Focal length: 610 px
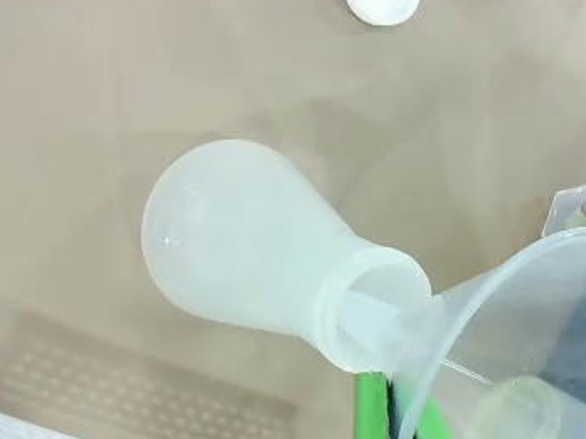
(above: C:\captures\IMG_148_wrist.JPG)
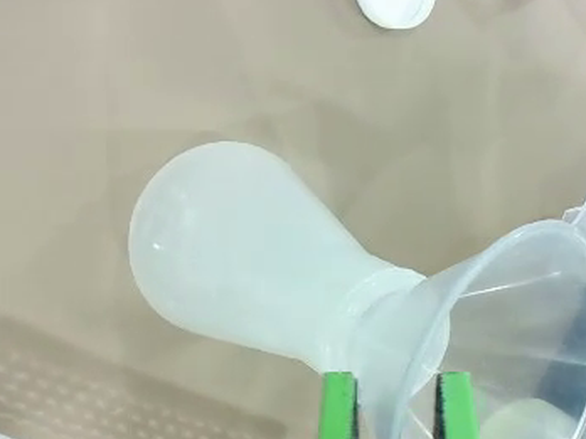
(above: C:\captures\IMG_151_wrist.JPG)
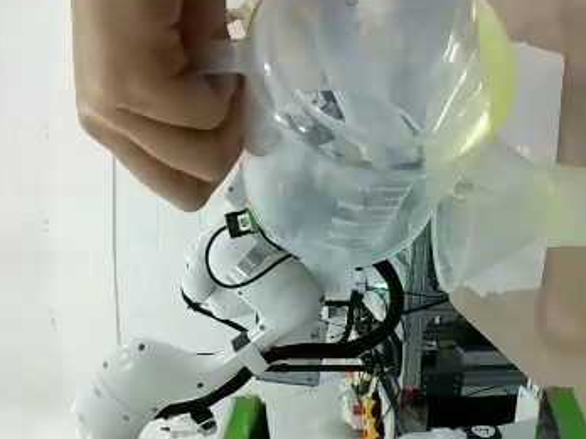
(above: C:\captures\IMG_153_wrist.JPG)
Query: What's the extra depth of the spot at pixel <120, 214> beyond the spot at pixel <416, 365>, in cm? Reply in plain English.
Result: The depth of the spot at pixel <120, 214> minus the depth of the spot at pixel <416, 365> comes out to 181.8 centimetres.
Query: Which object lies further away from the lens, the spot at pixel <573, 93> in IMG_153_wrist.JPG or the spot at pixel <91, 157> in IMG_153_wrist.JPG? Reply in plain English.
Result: Between the spot at pixel <573, 93> in IMG_153_wrist.JPG and the spot at pixel <91, 157> in IMG_153_wrist.JPG, the one lying at greater depth is the spot at pixel <91, 157> in IMG_153_wrist.JPG.
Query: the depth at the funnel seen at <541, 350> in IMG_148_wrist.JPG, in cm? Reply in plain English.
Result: The camera sees the funnel seen at <541, 350> in IMG_148_wrist.JPG at a depth of 17.4 centimetres.
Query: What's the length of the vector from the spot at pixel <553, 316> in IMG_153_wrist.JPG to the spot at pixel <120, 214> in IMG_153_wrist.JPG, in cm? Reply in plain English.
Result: The spot at pixel <553, 316> in IMG_153_wrist.JPG and the spot at pixel <120, 214> in IMG_153_wrist.JPG are 347.0 centimetres apart.
